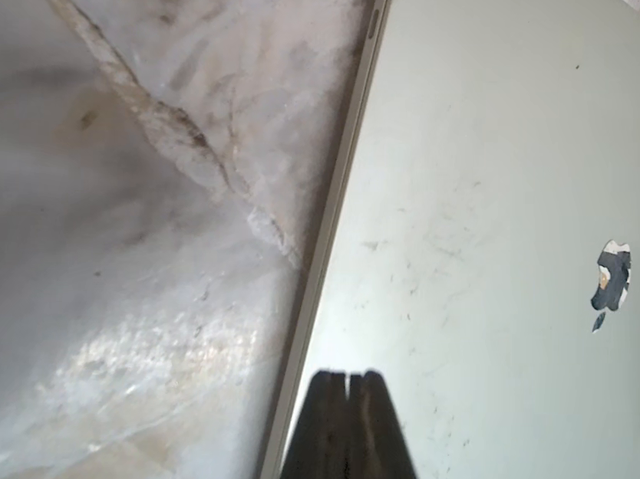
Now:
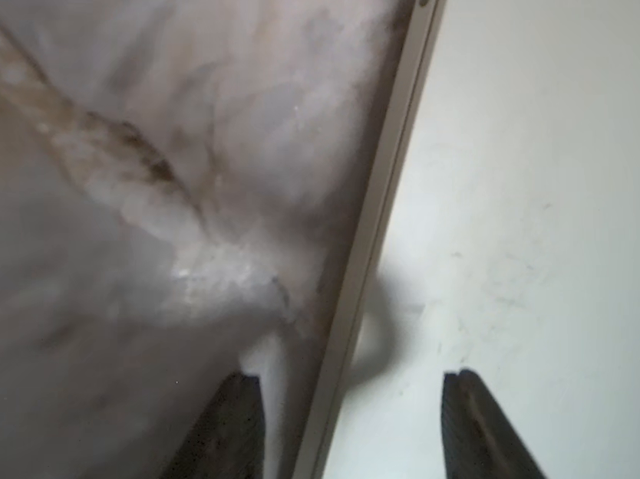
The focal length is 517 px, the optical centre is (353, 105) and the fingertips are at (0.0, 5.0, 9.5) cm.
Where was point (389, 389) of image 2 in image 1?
[352, 303]
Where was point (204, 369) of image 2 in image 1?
[225, 274]
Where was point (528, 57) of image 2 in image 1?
[453, 73]
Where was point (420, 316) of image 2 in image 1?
[374, 251]
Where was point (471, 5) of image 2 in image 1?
[406, 38]
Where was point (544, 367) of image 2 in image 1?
[489, 314]
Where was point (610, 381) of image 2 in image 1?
[560, 343]
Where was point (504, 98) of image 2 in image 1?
[436, 101]
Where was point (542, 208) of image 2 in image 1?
[473, 184]
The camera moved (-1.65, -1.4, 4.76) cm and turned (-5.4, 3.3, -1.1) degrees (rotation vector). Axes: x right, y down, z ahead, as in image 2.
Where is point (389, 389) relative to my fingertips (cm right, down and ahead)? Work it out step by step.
Match in image 1: (352, 303)
Lens distortion: small
Without the rotation = (352, 303) rotated by (5.4, -3.3, 1.1) degrees = (319, 249)
Disparity in y = 249 - 389 = -140 px
Pixels from centre = 249 - 105 = 144 px
Depth = (focal length * move down - pixels from centre * move ahead) / disparity = (517 * (-1.4) - 144 * 4.76) / (-140) = (-723.8 - 685.44) / (-140) = -1409.24 / (-140) = 10.1 cm
Right of the camera: about 0.7 cm
Down from the camera: about 5.2 cm
Offset = (right, down, depth) - fingertips = (0.7, 5.2, 10.1) - (0.0, 5.0, 9.5) = (0.7, 0.2, 0.6) cm
Between the fingers? yes
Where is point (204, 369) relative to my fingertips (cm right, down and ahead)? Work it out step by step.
Match in image 1: (225, 274)
Lens distortion: small
Without the rotation = (225, 274) rotated by (5.4, -3.3, 1.1) degrees = (194, 221)
Disparity in y = 221 - 369 = -148 px
Pixels from centre = 221 - 105 = 116 px
Depth = (focal length * move down - pixels from centre * move ahead) / disparity = (517 * (-1.4) - 116 * 4.76) / (-148) = (-723.8 - 552.16) / (-148) = -1275.96 / (-148) = 8.6 cm
Right of the camera: about -2.5 cm
Down from the camera: about 4.1 cm
Offset = (right, down, depth) - fingertips = (-2.5, 4.1, 8.6) - (0.0, 5.0, 9.5) = (-2.5, -0.9, -0.9) cm
Between the fingers? maybe
